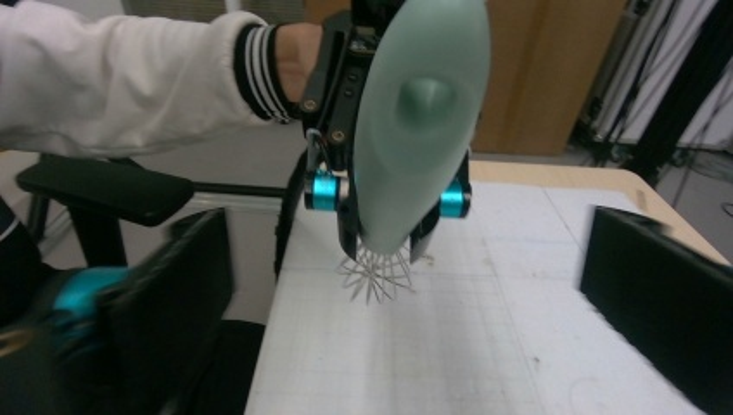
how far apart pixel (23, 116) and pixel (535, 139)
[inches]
approximately 82.5 in
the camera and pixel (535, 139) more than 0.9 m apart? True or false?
true
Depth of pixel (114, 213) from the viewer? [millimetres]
approximately 448 mm
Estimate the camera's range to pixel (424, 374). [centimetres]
approximately 33.5 cm
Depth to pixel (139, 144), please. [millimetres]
approximately 342 mm
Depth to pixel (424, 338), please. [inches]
approximately 14.4 in
